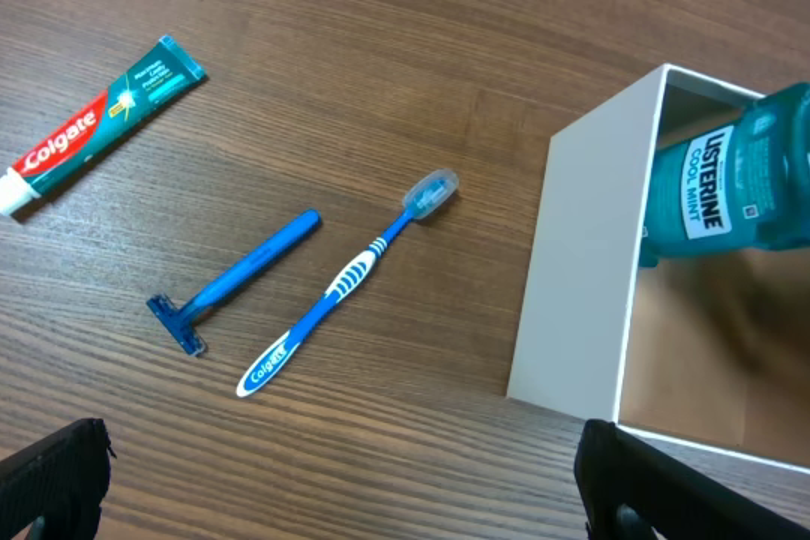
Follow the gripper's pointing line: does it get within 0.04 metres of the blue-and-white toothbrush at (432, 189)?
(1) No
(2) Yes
1
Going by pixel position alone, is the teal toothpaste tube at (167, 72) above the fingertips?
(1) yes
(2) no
1
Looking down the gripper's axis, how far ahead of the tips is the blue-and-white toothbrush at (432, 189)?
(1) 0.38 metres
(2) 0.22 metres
2
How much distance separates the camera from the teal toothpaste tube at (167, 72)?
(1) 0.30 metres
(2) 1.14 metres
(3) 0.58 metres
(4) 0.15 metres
1
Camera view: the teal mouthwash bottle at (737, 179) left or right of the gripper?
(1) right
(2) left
1
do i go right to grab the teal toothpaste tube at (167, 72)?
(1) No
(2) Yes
1
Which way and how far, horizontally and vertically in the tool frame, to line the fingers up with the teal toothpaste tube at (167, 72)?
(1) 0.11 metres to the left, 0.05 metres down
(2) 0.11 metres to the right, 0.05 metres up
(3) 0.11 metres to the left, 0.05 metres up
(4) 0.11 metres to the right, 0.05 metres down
3
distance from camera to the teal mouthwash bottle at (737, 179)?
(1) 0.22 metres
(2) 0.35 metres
1
